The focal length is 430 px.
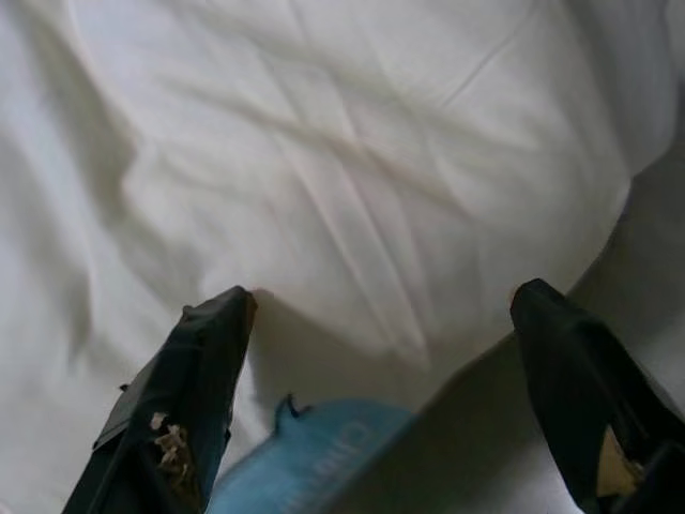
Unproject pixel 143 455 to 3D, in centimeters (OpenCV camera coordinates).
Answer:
(-2.8, 2.9, 6.2)

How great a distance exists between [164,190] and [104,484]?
0.258 feet

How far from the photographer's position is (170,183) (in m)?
0.119

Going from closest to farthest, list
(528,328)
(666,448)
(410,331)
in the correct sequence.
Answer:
(666,448) < (528,328) < (410,331)

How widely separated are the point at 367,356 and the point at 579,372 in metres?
0.058

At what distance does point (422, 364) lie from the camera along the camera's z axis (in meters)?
0.126

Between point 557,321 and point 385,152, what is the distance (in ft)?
0.210

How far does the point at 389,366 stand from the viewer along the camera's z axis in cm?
12.3

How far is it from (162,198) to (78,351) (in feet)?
0.150

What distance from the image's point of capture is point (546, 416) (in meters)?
0.087

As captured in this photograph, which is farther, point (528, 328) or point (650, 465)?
point (528, 328)

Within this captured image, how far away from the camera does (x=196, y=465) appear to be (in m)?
0.072

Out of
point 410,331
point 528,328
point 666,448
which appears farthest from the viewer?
point 410,331

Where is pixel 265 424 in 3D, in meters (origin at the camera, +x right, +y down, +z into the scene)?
(-0.022, 0.049, 0.124)

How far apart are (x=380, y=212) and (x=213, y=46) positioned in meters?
0.064

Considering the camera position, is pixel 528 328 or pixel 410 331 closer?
pixel 528 328

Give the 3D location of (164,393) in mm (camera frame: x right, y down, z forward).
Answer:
(-28, 23, 69)

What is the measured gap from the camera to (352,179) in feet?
0.393

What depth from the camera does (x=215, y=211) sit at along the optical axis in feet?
0.388

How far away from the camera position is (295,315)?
11.6 cm

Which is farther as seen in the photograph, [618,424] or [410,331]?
[410,331]

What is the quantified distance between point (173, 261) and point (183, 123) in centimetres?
3.8

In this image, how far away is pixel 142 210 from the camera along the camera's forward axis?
0.119m
